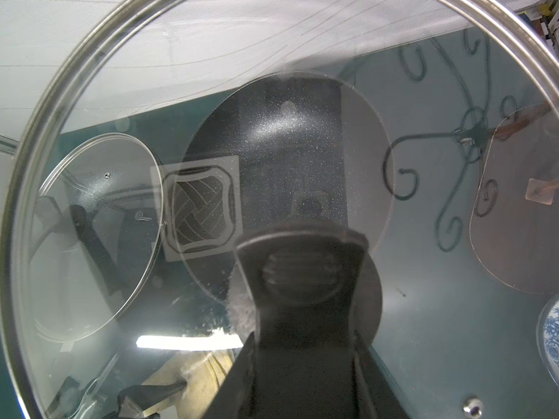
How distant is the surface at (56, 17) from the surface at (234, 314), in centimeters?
54.7 cm
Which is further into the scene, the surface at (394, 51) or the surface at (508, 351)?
The surface at (394, 51)
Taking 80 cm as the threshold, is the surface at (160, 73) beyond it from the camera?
No
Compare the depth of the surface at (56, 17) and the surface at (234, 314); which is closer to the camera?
The surface at (234, 314)
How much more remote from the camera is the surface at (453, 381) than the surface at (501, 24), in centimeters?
16.0 cm
